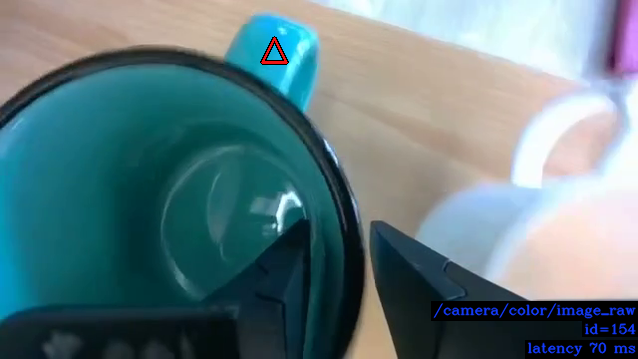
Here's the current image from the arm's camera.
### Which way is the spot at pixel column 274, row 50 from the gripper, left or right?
left

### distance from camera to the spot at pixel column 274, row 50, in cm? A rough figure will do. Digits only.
11

